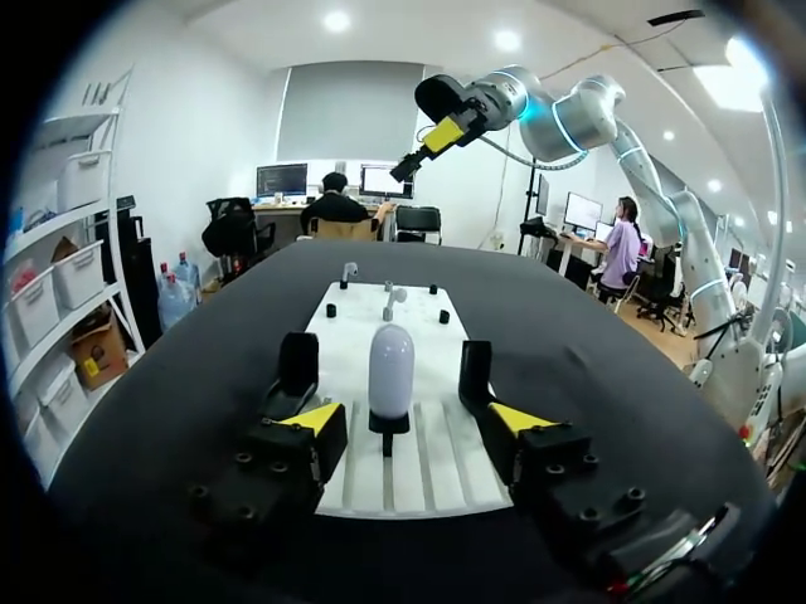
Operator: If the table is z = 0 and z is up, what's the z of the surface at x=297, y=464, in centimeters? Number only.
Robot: 6.7
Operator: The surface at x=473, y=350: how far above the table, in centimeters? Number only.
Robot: 4.5
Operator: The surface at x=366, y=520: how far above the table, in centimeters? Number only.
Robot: 0.0
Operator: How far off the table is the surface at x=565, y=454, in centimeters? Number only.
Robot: 7.7
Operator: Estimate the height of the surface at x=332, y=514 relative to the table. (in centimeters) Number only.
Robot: 0.0
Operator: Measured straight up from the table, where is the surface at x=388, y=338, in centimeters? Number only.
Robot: 6.8
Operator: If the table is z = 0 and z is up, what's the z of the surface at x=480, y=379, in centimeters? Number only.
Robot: 2.8
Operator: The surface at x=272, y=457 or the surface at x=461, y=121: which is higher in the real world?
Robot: surface at x=461, y=121
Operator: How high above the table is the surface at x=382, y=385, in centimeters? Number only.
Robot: 4.9
